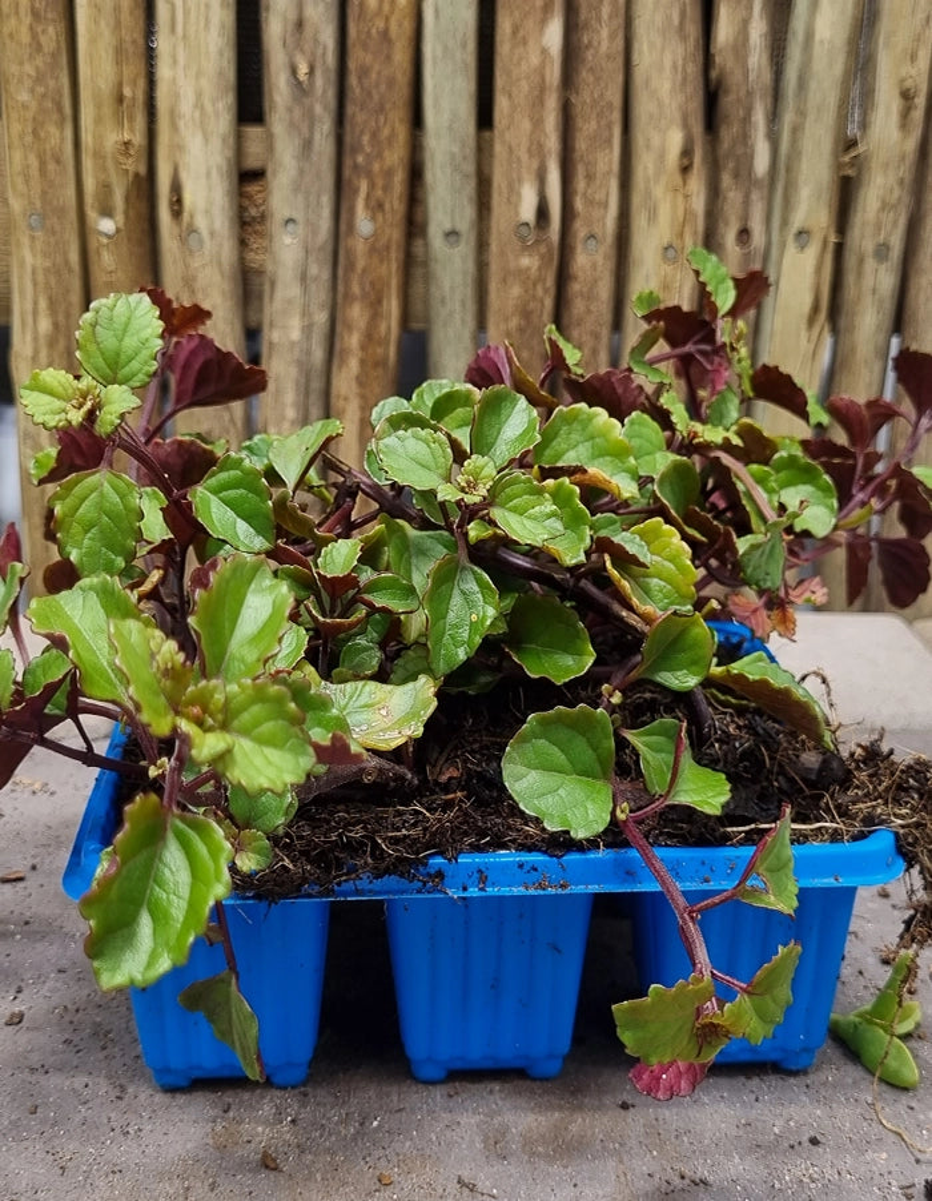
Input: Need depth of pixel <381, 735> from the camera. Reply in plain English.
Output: It's about 35.2 centimeters away.
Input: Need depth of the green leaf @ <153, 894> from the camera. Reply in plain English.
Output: It's about 31.1 centimeters away.
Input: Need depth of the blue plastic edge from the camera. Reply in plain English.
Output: It's about 37.0 centimeters away.
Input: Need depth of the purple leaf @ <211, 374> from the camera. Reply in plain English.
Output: It's about 39.5 centimeters away.
